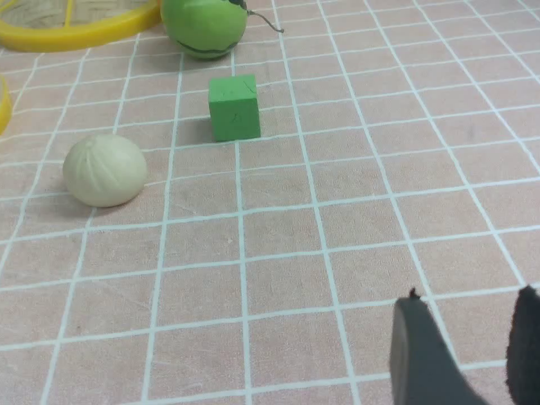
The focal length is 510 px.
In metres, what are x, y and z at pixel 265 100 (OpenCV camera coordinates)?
(-0.004, -0.086, 0.431)

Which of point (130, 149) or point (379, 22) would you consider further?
point (379, 22)

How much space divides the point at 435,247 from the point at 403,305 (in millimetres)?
201

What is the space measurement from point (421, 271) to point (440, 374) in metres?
0.205

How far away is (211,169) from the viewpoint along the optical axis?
36.7 centimetres

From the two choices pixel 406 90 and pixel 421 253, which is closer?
pixel 421 253

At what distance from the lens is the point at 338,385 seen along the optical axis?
23.6 centimetres

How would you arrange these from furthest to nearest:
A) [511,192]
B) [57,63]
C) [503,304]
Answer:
[57,63]
[511,192]
[503,304]

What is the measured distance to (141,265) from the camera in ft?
0.994

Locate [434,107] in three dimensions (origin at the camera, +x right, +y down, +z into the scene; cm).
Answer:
(12.8, -7.4, 40.1)

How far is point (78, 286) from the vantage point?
29.5 centimetres

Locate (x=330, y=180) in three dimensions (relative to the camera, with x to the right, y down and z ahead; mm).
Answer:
(41, -15, 347)

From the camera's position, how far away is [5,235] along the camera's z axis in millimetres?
332

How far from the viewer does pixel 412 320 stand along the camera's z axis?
0.098m

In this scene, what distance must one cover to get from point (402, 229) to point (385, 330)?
0.074m

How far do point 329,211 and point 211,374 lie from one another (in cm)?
12.8

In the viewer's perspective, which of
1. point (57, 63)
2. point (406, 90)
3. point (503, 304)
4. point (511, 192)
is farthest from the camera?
point (57, 63)

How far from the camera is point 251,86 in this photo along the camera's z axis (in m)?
0.378

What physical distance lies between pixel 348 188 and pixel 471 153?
0.090 m

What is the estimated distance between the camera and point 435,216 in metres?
0.312

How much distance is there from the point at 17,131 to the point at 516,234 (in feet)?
1.263

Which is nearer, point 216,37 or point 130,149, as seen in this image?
point 130,149

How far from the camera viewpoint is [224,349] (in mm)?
256
